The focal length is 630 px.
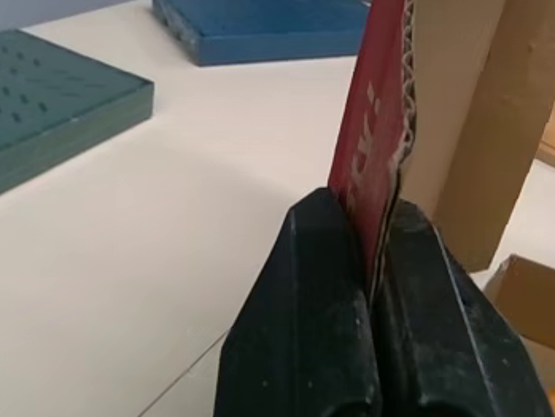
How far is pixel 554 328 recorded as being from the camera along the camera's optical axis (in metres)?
0.309

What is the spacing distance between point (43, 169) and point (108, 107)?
0.064 meters

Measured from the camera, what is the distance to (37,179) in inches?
15.50

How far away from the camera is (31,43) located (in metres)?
0.492

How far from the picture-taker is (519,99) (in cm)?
25.4

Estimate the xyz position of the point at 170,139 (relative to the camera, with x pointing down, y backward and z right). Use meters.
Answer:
(-0.051, -0.453, -0.077)

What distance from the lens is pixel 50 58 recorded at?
47.4 cm

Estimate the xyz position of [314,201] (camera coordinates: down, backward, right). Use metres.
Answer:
(-0.001, -0.085, 0.005)

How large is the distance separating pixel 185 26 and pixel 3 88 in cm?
20.1

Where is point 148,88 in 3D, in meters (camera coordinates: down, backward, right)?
(-0.089, -0.461, -0.096)

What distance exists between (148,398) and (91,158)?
200 millimetres

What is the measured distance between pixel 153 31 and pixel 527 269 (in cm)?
45.2

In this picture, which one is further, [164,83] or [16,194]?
[164,83]

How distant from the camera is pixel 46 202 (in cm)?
37.5

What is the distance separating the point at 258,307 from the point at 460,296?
2.2 cm

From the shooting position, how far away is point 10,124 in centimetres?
38.7

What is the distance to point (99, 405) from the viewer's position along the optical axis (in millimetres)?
267

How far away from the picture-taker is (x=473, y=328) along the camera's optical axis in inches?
2.57
